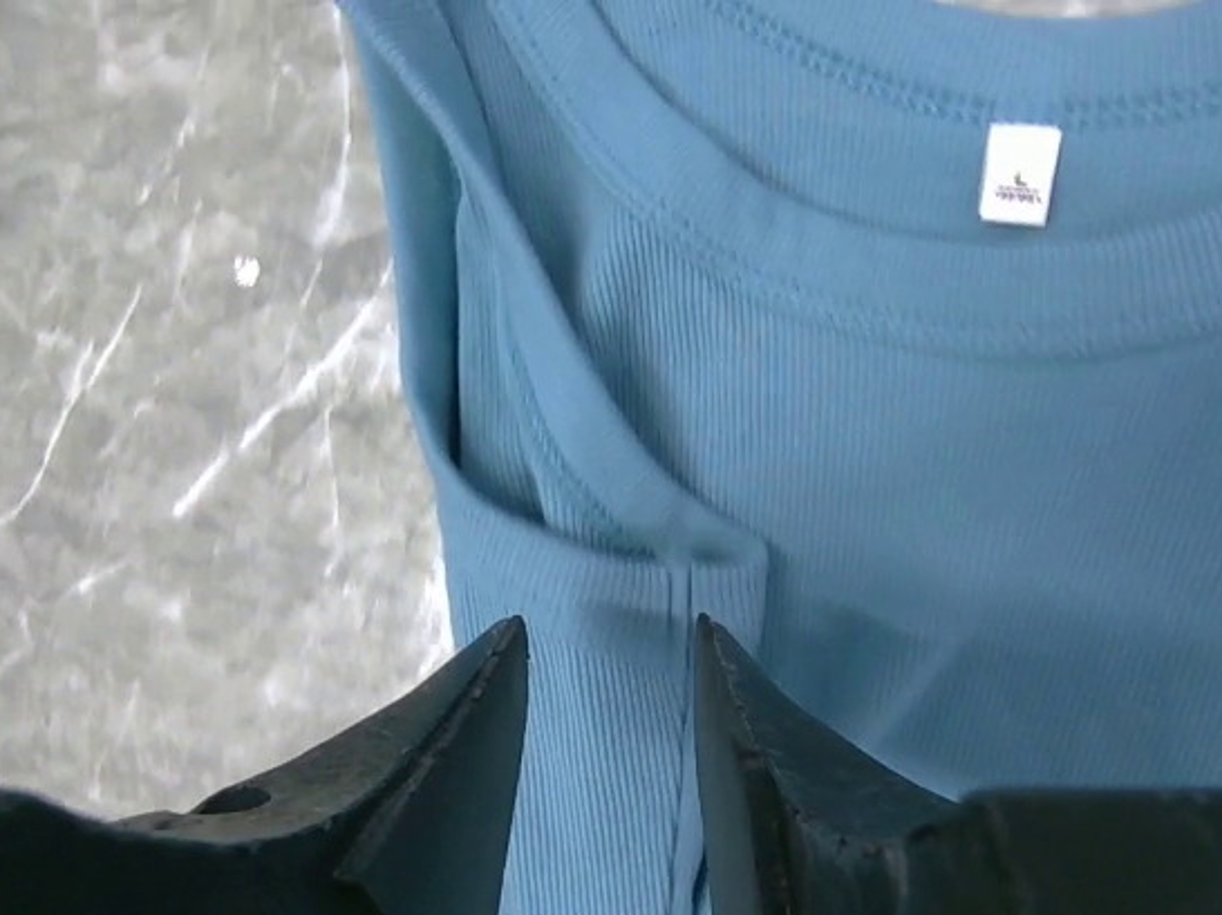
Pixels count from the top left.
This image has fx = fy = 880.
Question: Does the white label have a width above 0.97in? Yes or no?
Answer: No

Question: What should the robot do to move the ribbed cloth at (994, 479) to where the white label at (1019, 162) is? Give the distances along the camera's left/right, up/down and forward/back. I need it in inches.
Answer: 0.0 to the right, then 2.2 up, then 0.4 back

